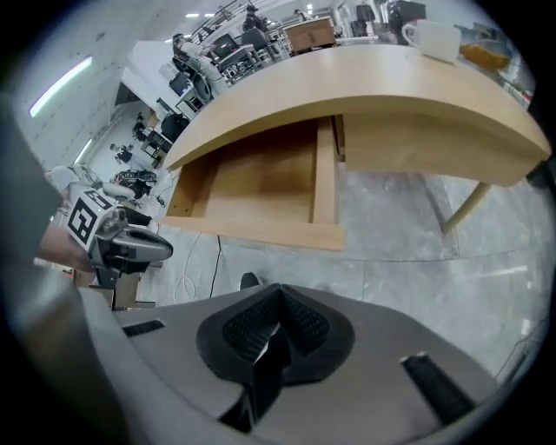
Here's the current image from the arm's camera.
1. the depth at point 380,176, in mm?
Approximately 513 millimeters.
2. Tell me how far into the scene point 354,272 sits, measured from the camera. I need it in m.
Approximately 0.42 meters.
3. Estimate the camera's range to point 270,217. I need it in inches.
Approximately 8 inches.
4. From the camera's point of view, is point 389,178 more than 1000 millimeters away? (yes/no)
No.
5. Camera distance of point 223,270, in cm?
Approximately 66 centimeters.
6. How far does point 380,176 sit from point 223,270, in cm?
Approximately 94 centimeters.
